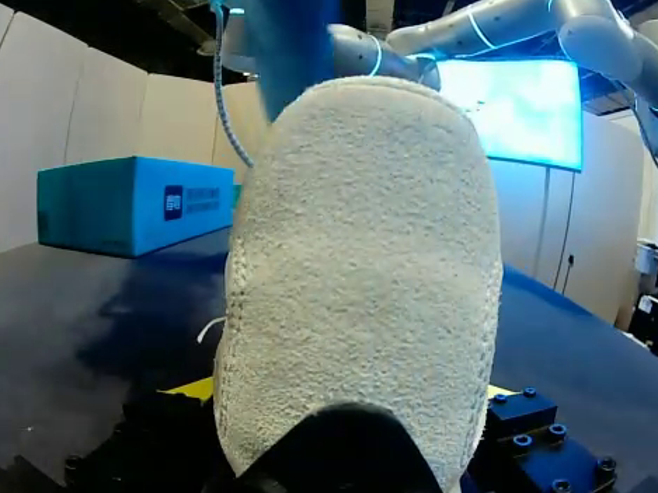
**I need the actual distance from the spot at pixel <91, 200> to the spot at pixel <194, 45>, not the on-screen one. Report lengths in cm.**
581.2 cm

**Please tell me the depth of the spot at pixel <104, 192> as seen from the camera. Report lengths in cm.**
33.1 cm

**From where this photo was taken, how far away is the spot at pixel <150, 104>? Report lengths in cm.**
199.7 cm

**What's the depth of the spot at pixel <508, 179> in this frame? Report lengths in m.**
1.830 m

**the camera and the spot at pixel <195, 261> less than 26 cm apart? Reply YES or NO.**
NO

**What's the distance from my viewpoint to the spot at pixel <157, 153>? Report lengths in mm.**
2178 mm

